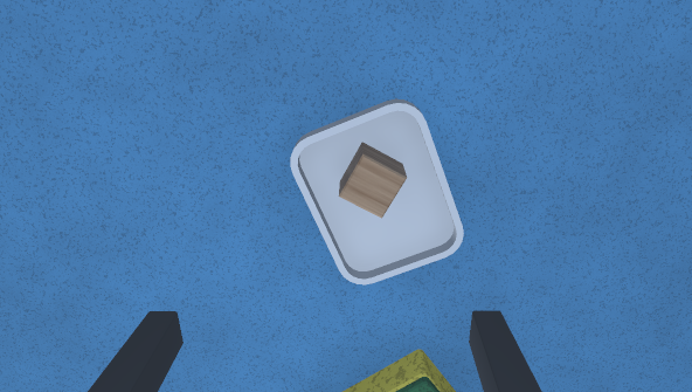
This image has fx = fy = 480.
which farther the spot at pixel (348, 52) vs the spot at pixel (231, 311): spot at pixel (231, 311)
the tray located at (412, 215) depth estimate (cm): 26.4
lens-to-cube located at (372, 181) distance (cm): 23.1
viewer distance to the spot at pixel (1, 163) (cm): 26.1
